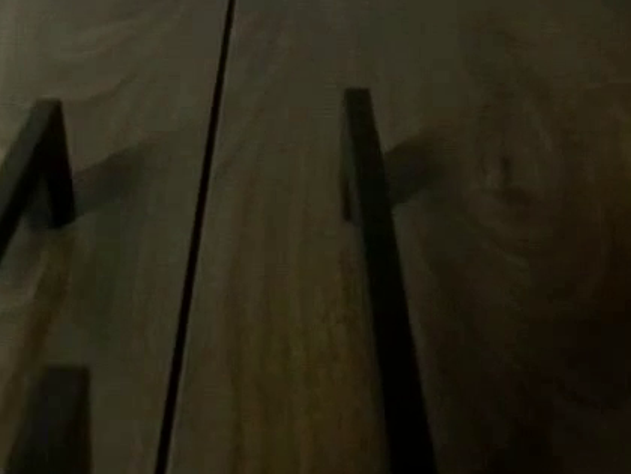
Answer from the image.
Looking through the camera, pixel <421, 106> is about 450 millimeters away.
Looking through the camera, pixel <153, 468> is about 254 millimeters away.
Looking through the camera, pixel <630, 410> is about 276 millimeters away.
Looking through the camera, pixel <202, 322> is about 311 millimeters away.
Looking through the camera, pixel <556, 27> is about 533 millimeters away.
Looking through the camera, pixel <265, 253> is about 346 millimeters away.
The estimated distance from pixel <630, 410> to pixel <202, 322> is 114 millimeters.
